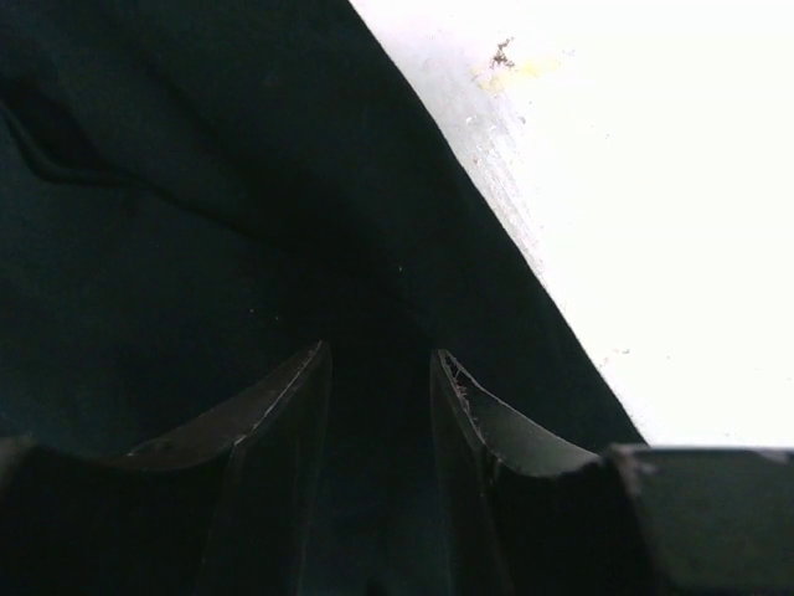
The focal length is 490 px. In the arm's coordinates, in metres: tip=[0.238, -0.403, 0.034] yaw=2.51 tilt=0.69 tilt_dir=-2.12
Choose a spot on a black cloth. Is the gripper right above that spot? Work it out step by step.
Black cloth: at (232, 191)
Spot straight below the gripper: (382, 347)
Offset right in the image ≈ -0.047 m
Offset up in the image ≈ 0.050 m
Image right, in the arm's axes = (cos(yaw), sin(yaw)) = (cos(2.51), sin(2.51)) = (-0.807, 0.590)
Image up, in the arm's axes = (-sin(yaw), cos(yaw)) = (-0.590, -0.807)
Move = offset right × image right + offset up × image up = -0.047 × (-0.807, 0.590) + 0.050 × (-0.590, -0.807) = (0.008, -0.068) m
Goal = tip + move = (0.238, -0.403) + (0.008, -0.068) = (0.246, -0.471) m
Distance to move = √(0.008² + (-0.068)²) = 0.068 m
Lined up (within 0.02 m)? 0.068 ≥ 0.02, so no
